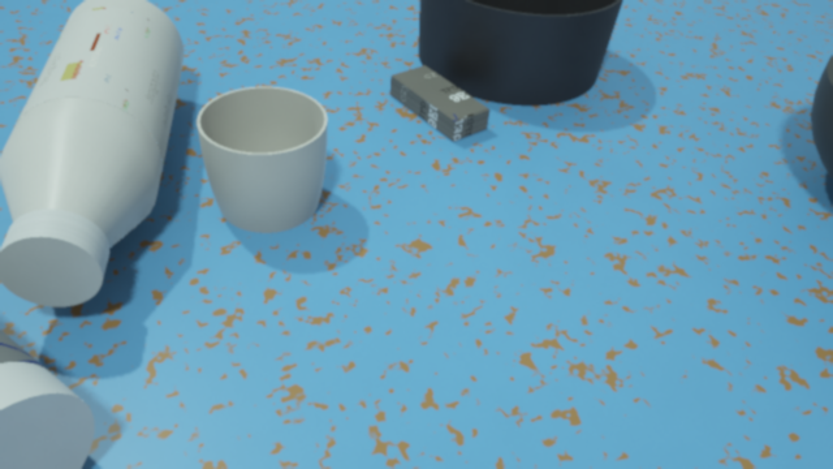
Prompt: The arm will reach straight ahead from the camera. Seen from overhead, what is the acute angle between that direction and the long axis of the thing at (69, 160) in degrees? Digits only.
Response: 13

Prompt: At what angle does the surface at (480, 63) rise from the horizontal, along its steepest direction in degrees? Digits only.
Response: 87

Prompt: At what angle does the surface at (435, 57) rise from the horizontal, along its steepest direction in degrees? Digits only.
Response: 87

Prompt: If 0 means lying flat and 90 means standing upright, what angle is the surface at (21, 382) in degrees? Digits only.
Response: 33

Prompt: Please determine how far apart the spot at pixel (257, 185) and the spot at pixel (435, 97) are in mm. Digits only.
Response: 120

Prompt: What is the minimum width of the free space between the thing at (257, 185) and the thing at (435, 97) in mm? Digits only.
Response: 72

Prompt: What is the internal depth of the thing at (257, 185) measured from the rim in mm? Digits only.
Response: 37

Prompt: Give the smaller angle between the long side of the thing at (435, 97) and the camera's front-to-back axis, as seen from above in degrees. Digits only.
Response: 42

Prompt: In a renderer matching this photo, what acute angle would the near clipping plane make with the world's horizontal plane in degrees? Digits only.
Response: 49

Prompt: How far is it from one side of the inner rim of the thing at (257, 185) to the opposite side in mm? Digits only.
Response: 46

